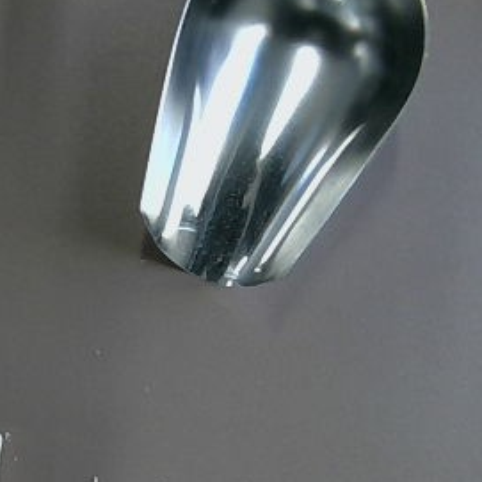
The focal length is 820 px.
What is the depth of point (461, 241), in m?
0.350
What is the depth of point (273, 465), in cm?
34.8
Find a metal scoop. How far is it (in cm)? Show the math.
Position in the image: (301, 38)
Opposite edges: (177, 36), (381, 138)
Apparent span = √((381 − 177)² + (138 − 36)²) = 228 px
Actual span ≈ 9.0 cm
Distance = focal length × actual span ÷ apparent span = 820 × 9.0 ÷ 228 = 32.4 cm
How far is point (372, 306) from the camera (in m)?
0.351
